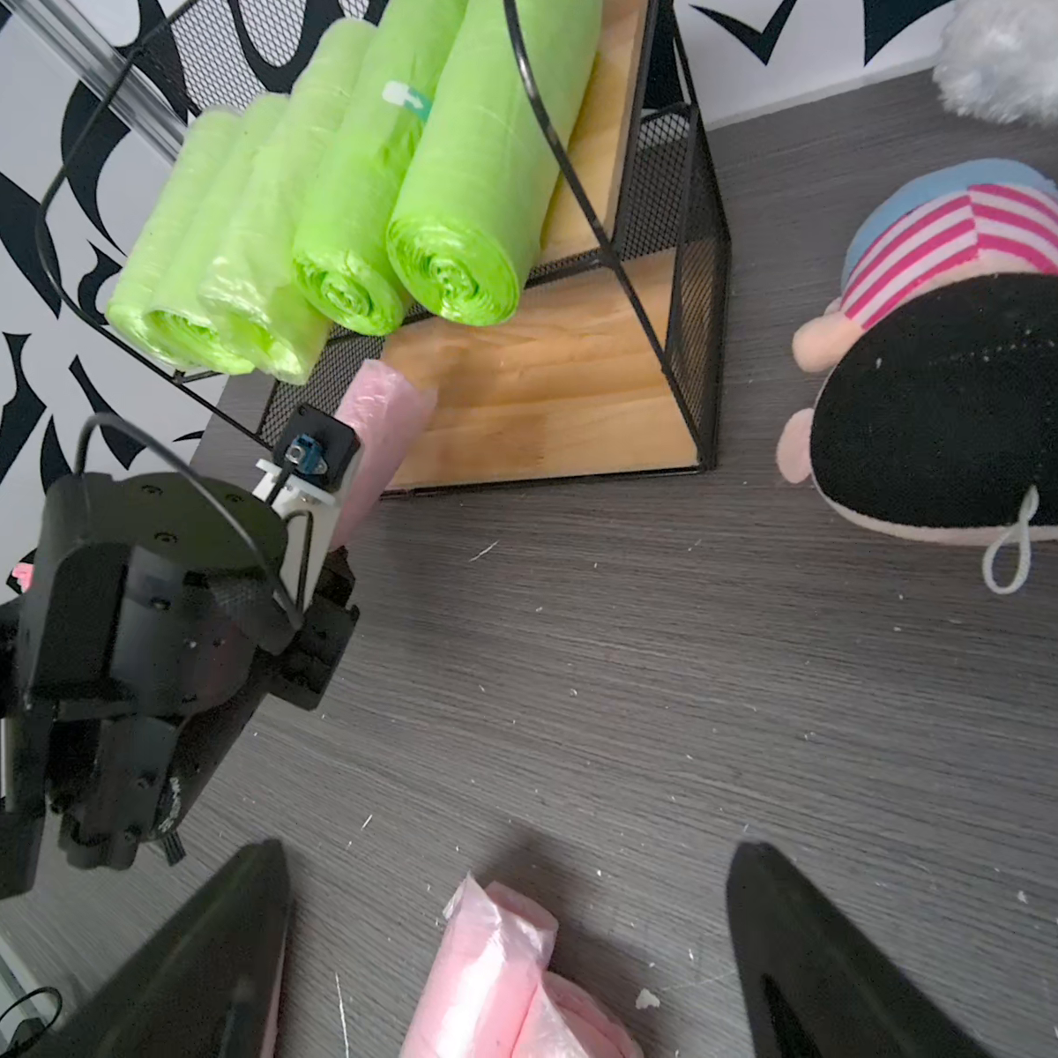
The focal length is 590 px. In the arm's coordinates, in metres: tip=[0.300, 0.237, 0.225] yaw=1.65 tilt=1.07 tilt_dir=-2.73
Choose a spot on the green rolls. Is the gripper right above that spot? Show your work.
Green rolls: at (463, 201)
Going straight down, the gripper lands at: (775, 886)
Error right in the picture ≈ -0.021 m
Error up in the picture ≈ 0.176 m
Picture right, in the arm's axes = (cos(yaw), sin(yaw)) = (cos(1.65), sin(1.65)) = (-0.079, 0.997)
Picture up, in the arm's axes = (-sin(yaw), cos(yaw)) = (-0.997, -0.079)
Move = error right × picture right + error up × picture up = -0.021 × (-0.079, 0.997) + 0.176 × (-0.997, -0.079) = (-0.174, -0.035) m
New position = tip + move = (0.300, 0.237) + (-0.174, -0.035) = (0.126, 0.202) m
Length of the move = √((-0.174)² + (-0.035)²) = 0.177 m
Lined up (within 0.02 m)? 0.177 ≥ 0.02, so no
